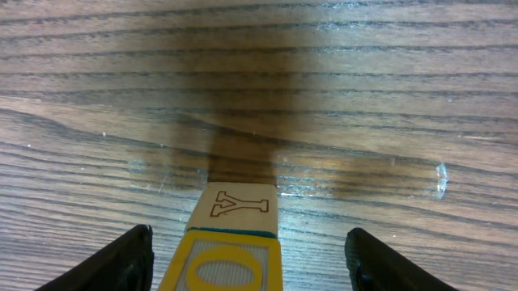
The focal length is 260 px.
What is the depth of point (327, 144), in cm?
10.3
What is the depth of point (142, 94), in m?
0.101
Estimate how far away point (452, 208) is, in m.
0.109
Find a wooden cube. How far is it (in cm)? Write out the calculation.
Location: (236, 206)
Endpoints: (197, 204), (277, 211)
Span in the image = sqrt((277 - 197)^2 + (211 - 204)^2) = 80 px
Actual span ≈ 2.9 cm
Depth = focal length * actual span / span in the image = 260 * 2.9 / 80 = 9.4 cm
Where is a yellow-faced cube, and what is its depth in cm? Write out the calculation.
Location: (222, 261)
Endpoints: (171, 260), (280, 260)
Span in the image = 280 - 171 = 109 px
Actual span ≈ 3.0 cm
Depth = focal length * actual span / span in the image = 260 * 3.0 / 109 = 7.2 cm
